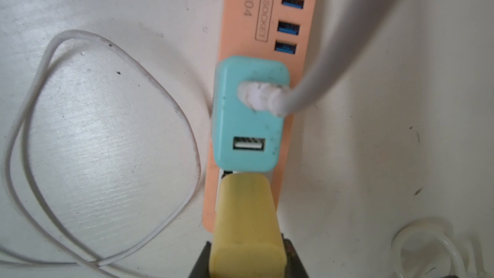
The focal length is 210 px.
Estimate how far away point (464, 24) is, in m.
0.169
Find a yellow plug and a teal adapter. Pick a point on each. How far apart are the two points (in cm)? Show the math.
Yellow plug: at (248, 257), depth ≈ 6.9 cm
Teal adapter: at (246, 131), depth ≈ 9.3 cm
Difference across the image ≈ 3.9 cm
Depth difference = 9.3 - 6.9 = 2.4 cm
Distance = √(difference across the image² + depth difference²) = √(3.9² + 2.4²) = 4.6 cm
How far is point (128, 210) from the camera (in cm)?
15.6
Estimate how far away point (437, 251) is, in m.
0.224
